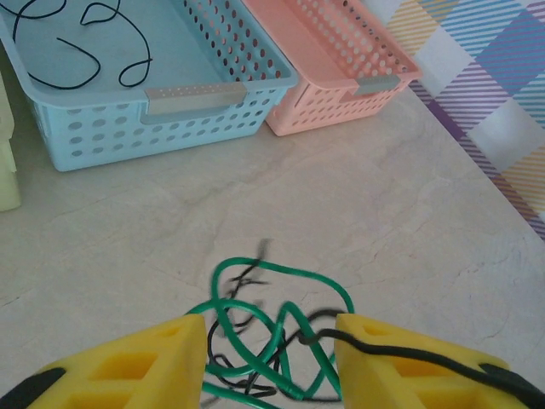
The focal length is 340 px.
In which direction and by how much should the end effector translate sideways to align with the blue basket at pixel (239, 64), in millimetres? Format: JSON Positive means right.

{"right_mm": -30}

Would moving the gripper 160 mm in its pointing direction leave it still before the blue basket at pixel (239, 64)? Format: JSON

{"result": true}

